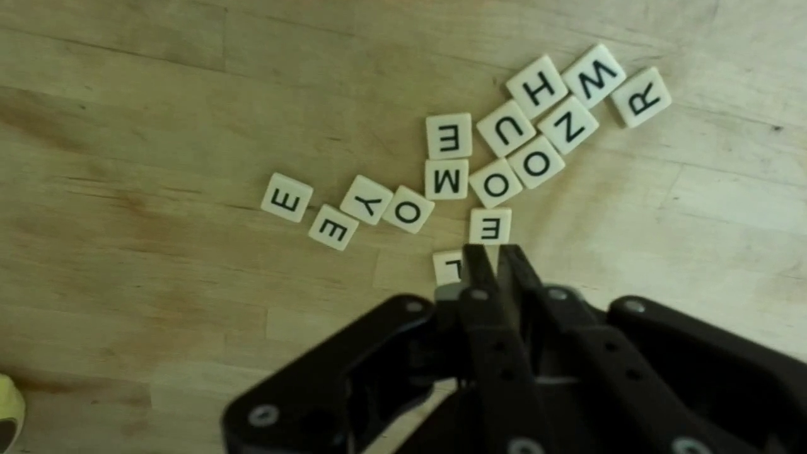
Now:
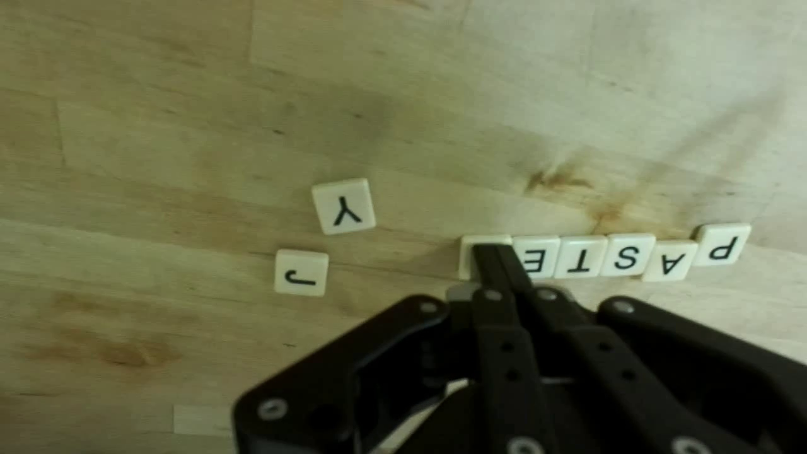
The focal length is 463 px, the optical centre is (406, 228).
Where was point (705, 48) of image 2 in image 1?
[639, 267]
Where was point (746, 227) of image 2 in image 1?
hidden
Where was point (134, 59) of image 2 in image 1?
[310, 288]
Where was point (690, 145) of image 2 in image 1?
hidden
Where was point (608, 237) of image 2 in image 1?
hidden
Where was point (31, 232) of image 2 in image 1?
[238, 372]
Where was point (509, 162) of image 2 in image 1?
hidden
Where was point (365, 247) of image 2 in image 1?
hidden
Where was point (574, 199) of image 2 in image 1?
hidden
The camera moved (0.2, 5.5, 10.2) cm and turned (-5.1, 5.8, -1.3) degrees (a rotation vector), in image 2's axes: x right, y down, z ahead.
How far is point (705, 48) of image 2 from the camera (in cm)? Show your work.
Match in image 1: (639, 267)
Lens distortion: small
With the camera's turn undone = (639, 267) rotated by (5.1, -5.8, 1.3) degrees = (582, 229)
Disparity in y = 229 − 48 = 181 px
Pixels from centre = 229 − 228 = 1 px
Depth = (focal length × move down − pixels from centre × move ahead) / disparity = (463 × 5.5 − 1 × 10.2) / 181 = (2546.5 − 10.2) / 181 = 2536.3 / 181 = 14.0 cm
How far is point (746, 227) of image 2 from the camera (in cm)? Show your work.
Match in image 1: hidden, so can't triangulate
Estimated depth ≈ 17.5 cm
